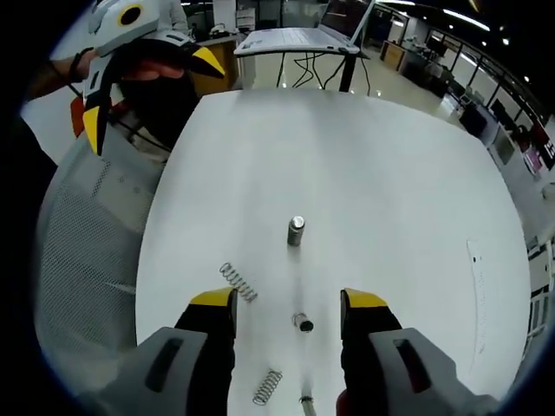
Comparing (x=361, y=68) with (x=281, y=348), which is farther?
(x=361, y=68)

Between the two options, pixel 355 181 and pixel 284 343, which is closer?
pixel 284 343

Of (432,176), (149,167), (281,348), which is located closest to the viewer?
(281,348)

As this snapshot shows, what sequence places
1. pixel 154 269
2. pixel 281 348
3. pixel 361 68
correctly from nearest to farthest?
pixel 281 348 < pixel 154 269 < pixel 361 68

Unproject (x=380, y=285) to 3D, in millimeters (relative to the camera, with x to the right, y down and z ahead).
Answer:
(120, 93, 196)

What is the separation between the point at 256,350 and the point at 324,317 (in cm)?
8.7

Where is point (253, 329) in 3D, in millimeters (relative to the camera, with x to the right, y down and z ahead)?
(-35, 131, 172)

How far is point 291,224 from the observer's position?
17.3cm

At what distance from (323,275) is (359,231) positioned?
77mm

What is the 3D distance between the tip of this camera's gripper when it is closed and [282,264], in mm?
84

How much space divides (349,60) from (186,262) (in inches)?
25.90

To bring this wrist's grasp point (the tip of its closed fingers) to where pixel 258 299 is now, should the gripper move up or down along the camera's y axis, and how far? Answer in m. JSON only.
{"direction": "down", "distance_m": 0.037}

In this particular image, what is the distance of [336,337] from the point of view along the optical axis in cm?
16.8

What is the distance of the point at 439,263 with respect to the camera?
205 mm

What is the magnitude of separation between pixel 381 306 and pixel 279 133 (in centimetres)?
31.0

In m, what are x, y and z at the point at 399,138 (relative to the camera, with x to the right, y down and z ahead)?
(0.259, -0.167, 0.333)

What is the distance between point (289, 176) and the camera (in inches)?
10.56

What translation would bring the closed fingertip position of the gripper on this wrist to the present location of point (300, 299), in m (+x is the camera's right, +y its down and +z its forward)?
(0.014, 0.037, 0.065)

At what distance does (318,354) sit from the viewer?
0.16m

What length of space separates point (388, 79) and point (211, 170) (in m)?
3.93

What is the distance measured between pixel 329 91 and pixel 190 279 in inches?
20.68

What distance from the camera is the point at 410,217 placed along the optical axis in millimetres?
241

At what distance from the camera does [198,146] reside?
0.978 ft

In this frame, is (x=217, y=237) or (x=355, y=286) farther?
(x=217, y=237)

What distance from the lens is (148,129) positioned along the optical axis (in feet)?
2.98

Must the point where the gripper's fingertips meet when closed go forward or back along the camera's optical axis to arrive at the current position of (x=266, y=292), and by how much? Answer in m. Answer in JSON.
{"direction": "forward", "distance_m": 0.068}

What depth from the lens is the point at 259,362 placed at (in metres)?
0.15
